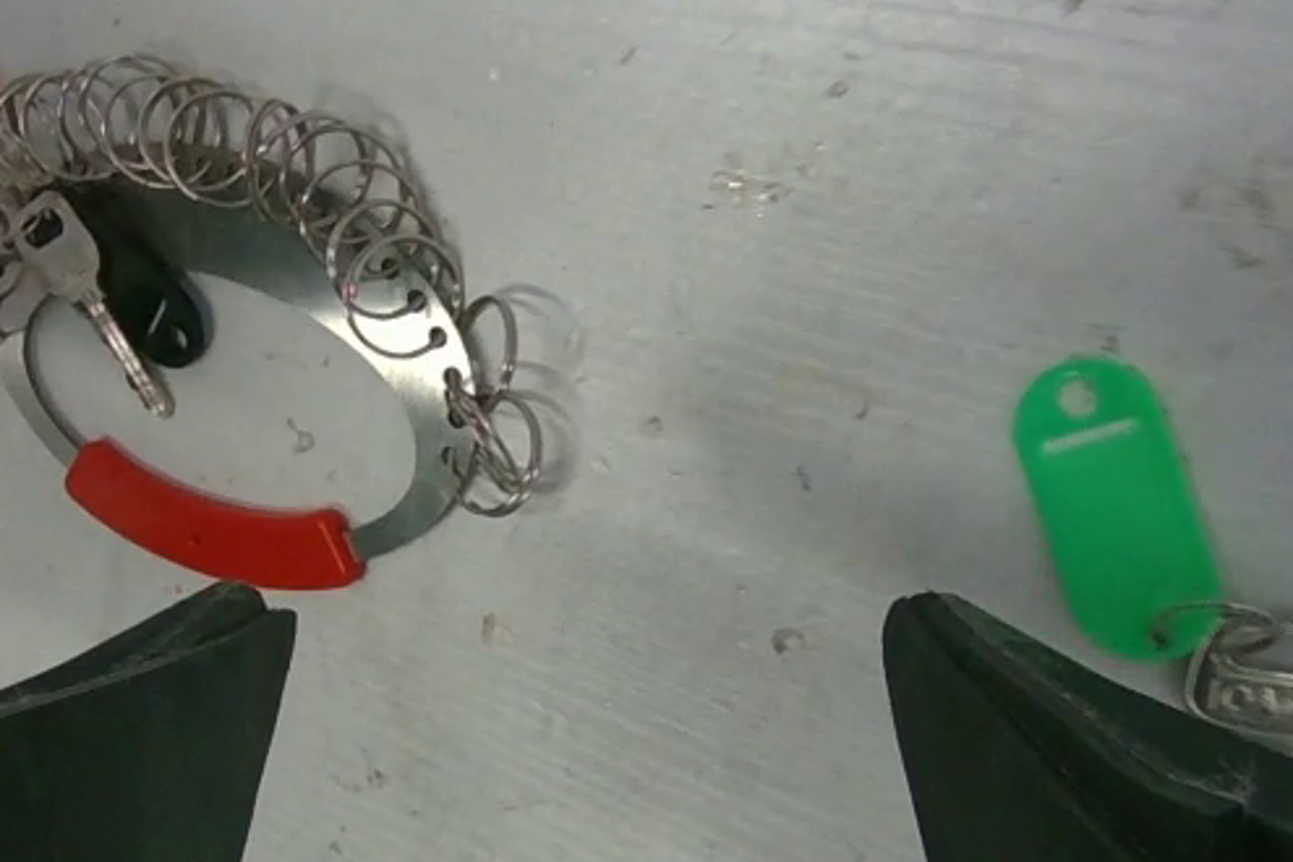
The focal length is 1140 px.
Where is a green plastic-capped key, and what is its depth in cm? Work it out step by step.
Location: (1093, 432)
Opposite edges: (1067, 360), (1166, 658)
Span in pixels = √((1166 - 1067)² + (658 - 360)²) = 314 px
True span ≈ 4.9 cm
Distance = focal length × true span / span in pixels = 1140 × 4.9 / 314 = 17.8 cm
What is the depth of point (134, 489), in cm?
26.2
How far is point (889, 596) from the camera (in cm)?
19.8
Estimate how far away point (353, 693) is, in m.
0.253
